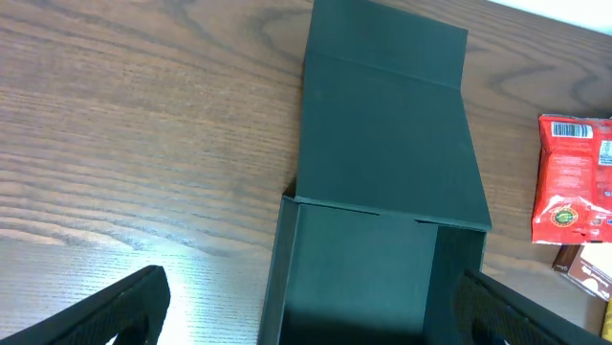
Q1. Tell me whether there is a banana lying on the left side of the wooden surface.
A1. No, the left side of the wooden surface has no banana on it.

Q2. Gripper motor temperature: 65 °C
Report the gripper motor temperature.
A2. The gripper motor temperature is 65 °C.

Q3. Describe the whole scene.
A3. An open dark green box with its lid flap folded back sits on a brown wood-grain surface. A red packet with a barcode lies at the right edge, with a brown and white item and a bit of something yellow below it. Two dark gripper fingers reach in from the bottom corners.

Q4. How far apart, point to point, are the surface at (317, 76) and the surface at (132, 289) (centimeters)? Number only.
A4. 30.0

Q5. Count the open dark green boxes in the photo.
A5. There is one open dark green box.

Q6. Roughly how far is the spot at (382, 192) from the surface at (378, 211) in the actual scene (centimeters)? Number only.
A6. 2.0

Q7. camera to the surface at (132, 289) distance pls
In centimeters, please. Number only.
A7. 7.8

